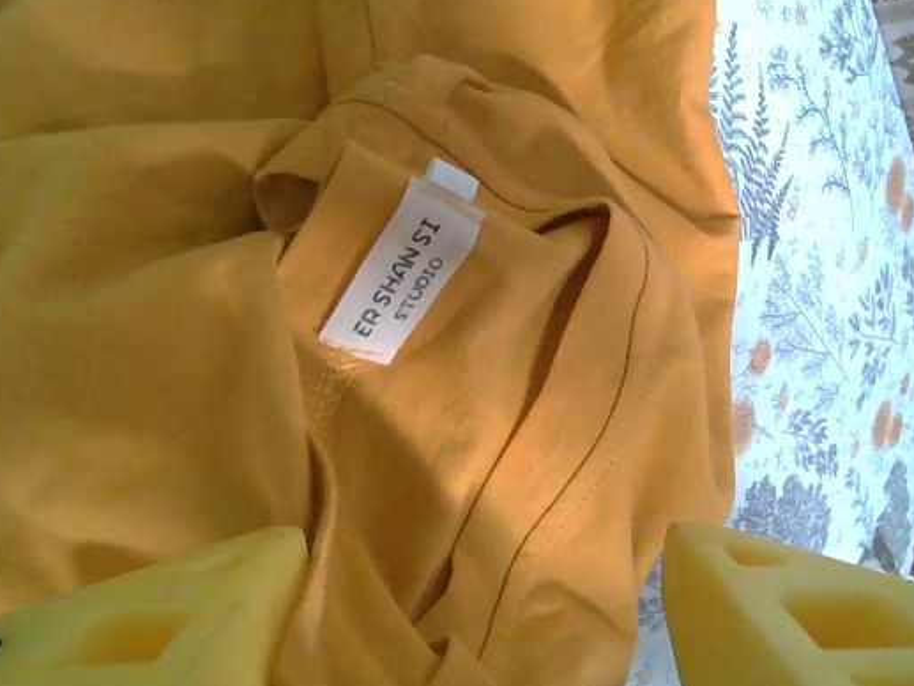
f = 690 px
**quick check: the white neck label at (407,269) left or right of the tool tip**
Looks like left.

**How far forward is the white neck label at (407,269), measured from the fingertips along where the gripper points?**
That'd be 2.2 inches.

